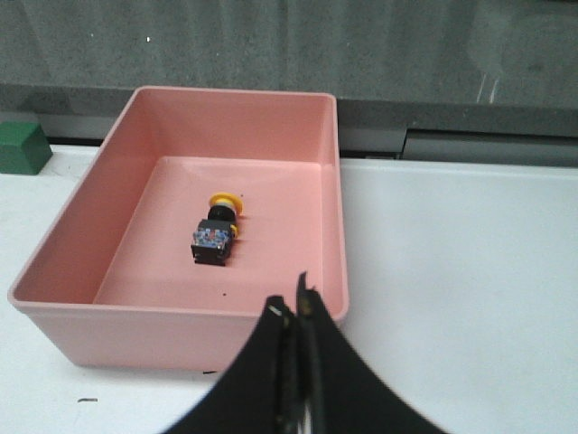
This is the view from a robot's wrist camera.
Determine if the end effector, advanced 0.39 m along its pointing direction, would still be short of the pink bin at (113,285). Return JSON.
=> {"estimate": false}
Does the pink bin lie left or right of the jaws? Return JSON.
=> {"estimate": "left"}
